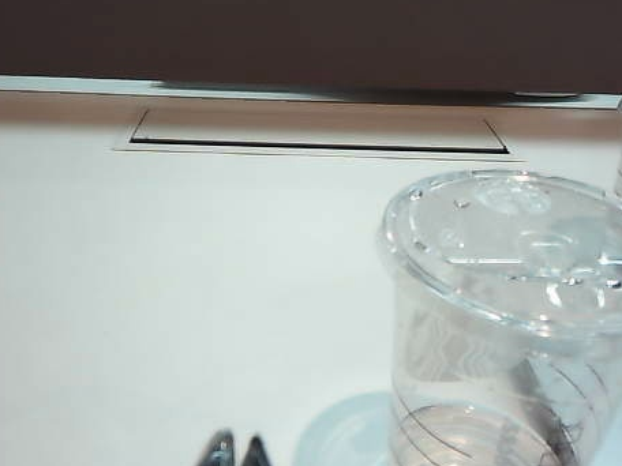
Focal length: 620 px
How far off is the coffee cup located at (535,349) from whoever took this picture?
16.2 cm
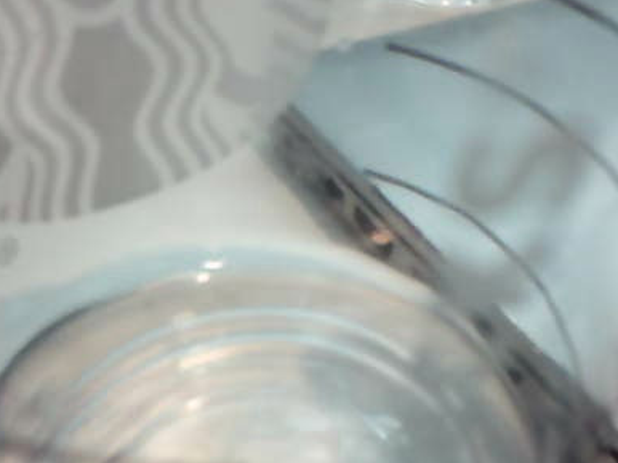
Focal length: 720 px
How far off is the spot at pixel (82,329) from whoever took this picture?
15.0 cm
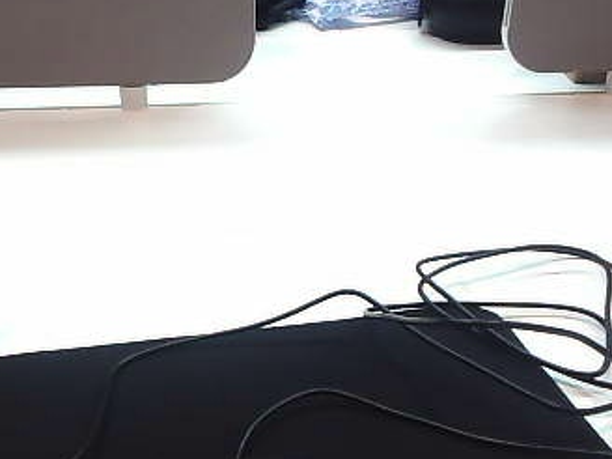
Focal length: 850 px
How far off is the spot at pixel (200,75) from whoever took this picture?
67.8 cm
